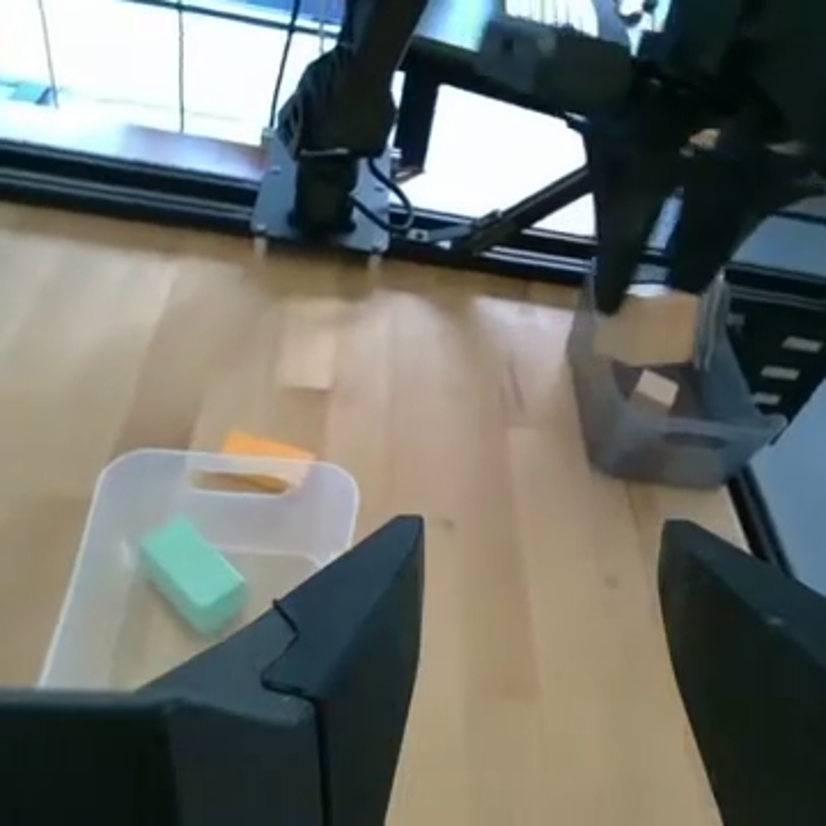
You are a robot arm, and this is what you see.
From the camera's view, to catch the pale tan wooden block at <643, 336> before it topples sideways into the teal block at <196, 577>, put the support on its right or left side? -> left
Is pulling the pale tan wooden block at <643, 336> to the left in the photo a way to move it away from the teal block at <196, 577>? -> no
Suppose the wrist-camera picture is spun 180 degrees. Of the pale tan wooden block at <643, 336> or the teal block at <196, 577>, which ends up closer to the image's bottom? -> the pale tan wooden block
